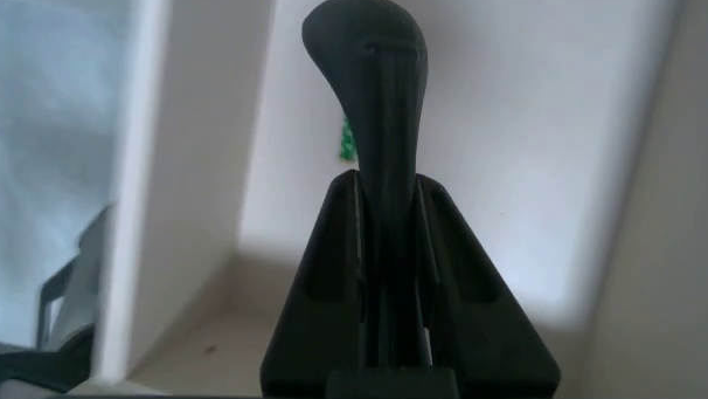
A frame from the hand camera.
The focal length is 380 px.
| dist the surface at (555,100) to the surface at (583,108) | 2 centimeters. |
| dist the surface at (83,57) to the surface at (171,293) | 72 centimeters. |
| dist the surface at (545,219) to the surface at (68,192) | 92 centimeters. |
| camera range to the surface at (83,57) | 77 centimeters. |
| depth reading for the surface at (171,293) | 29 centimeters. |
